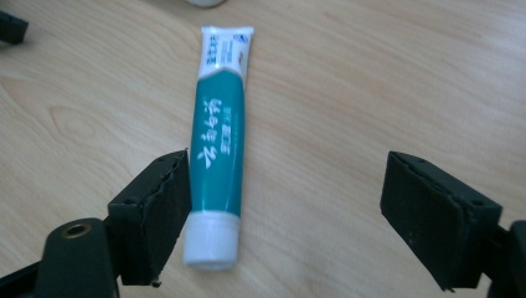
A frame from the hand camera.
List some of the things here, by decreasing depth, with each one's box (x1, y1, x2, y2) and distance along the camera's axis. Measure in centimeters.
teal toothpaste tube: [184, 26, 253, 271], 16.1 cm
white round object: [184, 211, 239, 271], 13.2 cm

